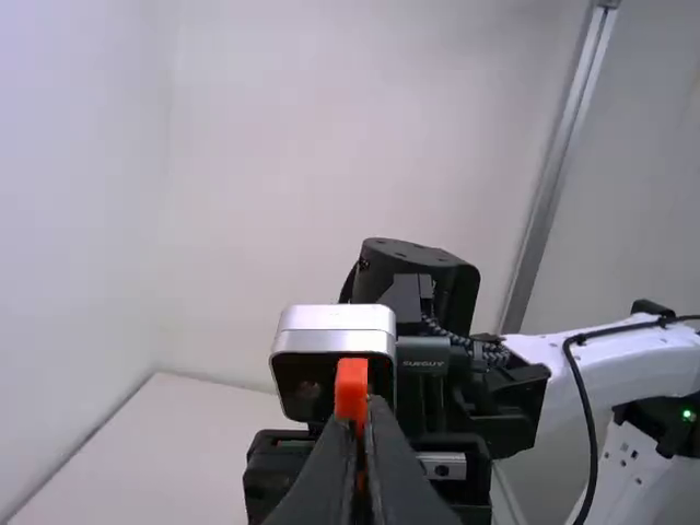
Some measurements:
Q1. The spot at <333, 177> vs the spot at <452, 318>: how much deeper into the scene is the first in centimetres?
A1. 63.7

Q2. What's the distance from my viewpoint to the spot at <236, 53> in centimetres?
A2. 83.7

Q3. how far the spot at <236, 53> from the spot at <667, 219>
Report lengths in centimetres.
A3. 93.1

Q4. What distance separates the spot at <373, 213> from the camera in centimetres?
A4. 90.9

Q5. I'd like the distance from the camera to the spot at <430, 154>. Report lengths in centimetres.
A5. 87.2

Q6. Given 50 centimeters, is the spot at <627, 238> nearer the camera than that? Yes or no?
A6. No

